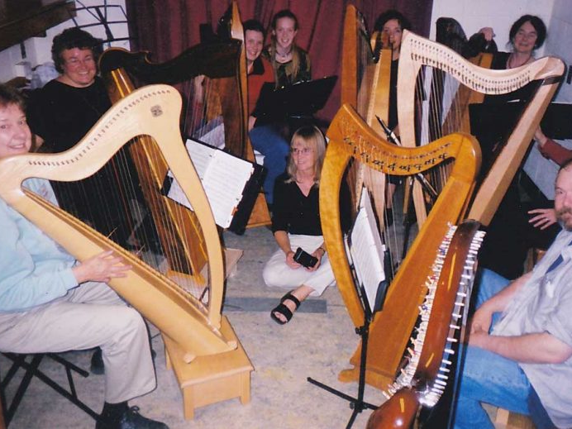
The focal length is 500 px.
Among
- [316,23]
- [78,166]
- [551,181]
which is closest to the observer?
[78,166]

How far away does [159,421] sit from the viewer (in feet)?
7.29

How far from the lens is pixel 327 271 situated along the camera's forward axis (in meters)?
2.92

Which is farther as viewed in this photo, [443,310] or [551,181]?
[551,181]

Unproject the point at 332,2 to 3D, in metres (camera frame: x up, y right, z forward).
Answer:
(1.98, 0.44, 4.67)

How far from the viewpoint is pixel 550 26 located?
4.54 meters

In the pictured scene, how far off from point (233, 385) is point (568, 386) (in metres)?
1.35

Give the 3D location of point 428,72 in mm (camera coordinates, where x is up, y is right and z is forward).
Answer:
(976, 979, 3423)

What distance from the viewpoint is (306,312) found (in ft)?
9.68

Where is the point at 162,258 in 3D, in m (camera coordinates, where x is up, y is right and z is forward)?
(-0.29, -0.81, 3.32)

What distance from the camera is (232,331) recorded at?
237cm

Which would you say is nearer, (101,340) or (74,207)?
(101,340)

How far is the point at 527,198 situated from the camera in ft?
14.3

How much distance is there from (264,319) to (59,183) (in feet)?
4.73

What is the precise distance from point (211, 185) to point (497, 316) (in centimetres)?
137

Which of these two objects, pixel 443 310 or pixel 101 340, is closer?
pixel 443 310

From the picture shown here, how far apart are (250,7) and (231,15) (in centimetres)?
227

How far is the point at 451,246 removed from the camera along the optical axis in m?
0.95

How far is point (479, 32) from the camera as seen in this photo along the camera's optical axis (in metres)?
4.19

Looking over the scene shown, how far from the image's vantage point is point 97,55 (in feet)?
10.8

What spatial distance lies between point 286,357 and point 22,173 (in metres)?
1.62

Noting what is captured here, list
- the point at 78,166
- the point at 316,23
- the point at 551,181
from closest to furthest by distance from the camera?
the point at 78,166, the point at 551,181, the point at 316,23

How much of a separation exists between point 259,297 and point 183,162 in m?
1.61
